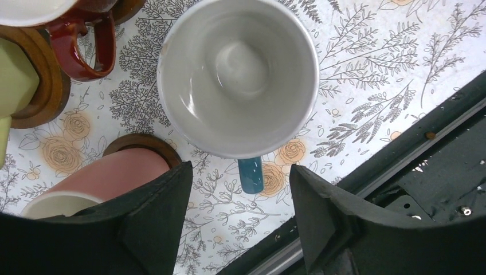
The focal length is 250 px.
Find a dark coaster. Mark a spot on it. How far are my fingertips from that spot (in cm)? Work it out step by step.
Where the fingertips would meet: at (240, 171), depth ~ 14.9 cm
Dark coaster: at (143, 143), depth ~ 24.7 cm
Ahead = object depth - fingertip depth = 24.7 - 14.9 = 9.8 cm
Right of the fingertips ~ -9.9 cm
Down from the fingertips ~ -1.5 cm
Distance = sqrt(ahead**2 + right**2 + down**2) = sqrt(9.8**2 + (-9.9)**2 + (-1.5)**2) = 14.0 cm
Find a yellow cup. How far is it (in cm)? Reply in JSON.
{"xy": [14, 74], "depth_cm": 19.4}
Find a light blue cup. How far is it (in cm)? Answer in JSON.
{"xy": [238, 74], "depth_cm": 21.5}
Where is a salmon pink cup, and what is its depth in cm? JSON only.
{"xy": [109, 177], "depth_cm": 17.5}
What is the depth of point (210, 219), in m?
0.28
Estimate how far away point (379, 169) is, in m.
0.26
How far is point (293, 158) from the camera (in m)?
0.25
